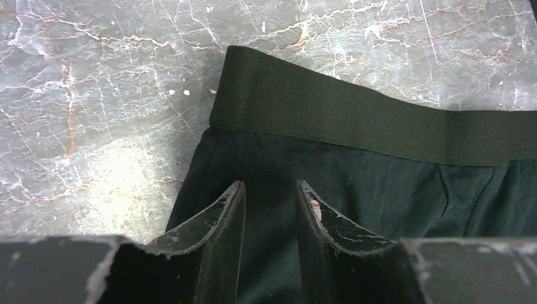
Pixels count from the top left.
left or right from the jaws to the fabric near (409, 197) ... right
remaining stroke from the jaw tips to the fabric near (409, 197) ... 16 mm
